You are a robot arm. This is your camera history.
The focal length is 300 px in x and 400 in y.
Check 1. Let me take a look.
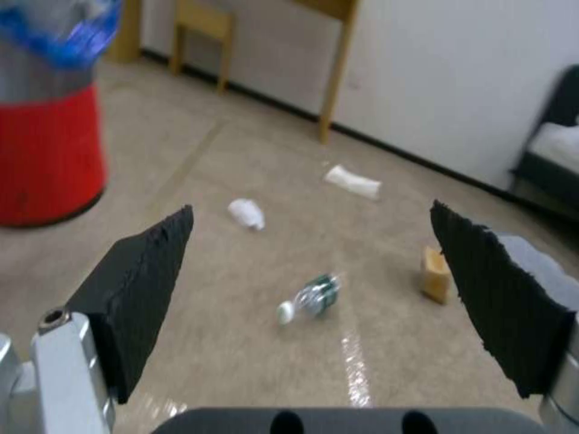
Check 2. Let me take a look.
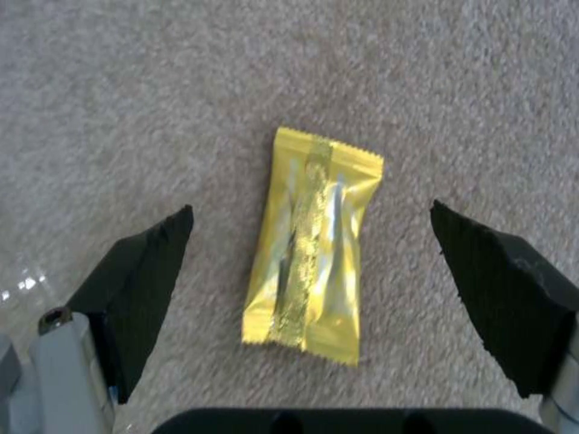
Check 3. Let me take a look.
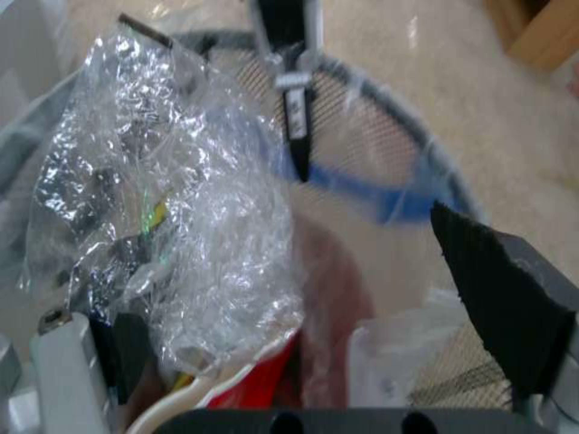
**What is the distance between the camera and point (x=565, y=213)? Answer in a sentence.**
The depth is 3.0 ft.

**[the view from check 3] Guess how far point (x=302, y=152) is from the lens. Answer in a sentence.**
Its depth is about 0.7 ft.

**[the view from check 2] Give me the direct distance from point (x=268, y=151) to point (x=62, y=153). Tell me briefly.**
~0.3 ft

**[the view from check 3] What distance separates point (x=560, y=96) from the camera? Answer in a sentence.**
Point (x=560, y=96) sits about 4.0 ft away.

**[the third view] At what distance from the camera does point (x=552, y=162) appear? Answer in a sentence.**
I'd say 3.3 ft.

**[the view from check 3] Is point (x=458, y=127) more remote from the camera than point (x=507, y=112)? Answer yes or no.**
No.

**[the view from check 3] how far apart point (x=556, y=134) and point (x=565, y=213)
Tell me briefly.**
1.0 ft or so.

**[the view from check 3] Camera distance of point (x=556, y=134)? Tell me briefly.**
3.6 ft, roughly.

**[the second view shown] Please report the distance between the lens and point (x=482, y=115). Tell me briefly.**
Approximately 0.5 ft.

